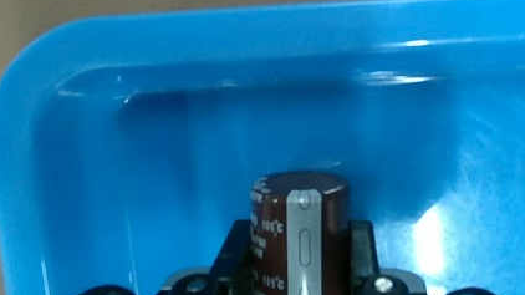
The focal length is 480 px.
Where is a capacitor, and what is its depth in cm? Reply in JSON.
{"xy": [300, 208], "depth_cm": 13.0}
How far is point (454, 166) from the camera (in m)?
0.16
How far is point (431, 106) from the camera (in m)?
0.16
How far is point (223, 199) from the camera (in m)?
0.16
